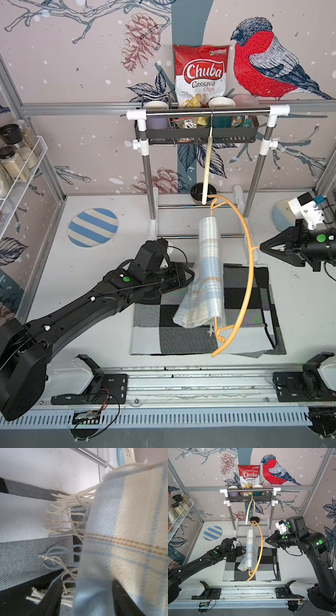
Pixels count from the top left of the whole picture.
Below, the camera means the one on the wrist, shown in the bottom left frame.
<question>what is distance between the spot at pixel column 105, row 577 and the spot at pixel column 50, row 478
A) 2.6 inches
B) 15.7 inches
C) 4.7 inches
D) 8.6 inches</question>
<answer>D) 8.6 inches</answer>
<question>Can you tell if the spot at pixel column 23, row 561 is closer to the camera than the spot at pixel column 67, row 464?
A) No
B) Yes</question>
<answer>B) Yes</answer>
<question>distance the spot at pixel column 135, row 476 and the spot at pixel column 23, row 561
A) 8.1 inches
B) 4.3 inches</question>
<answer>A) 8.1 inches</answer>
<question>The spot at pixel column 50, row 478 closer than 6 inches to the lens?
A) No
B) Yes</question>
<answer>A) No</answer>
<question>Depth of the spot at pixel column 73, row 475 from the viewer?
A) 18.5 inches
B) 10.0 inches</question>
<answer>B) 10.0 inches</answer>
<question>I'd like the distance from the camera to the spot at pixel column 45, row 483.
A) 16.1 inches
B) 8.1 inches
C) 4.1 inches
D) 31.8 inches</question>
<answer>B) 8.1 inches</answer>
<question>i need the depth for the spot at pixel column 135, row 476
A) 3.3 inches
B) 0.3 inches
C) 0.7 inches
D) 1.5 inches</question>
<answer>A) 3.3 inches</answer>
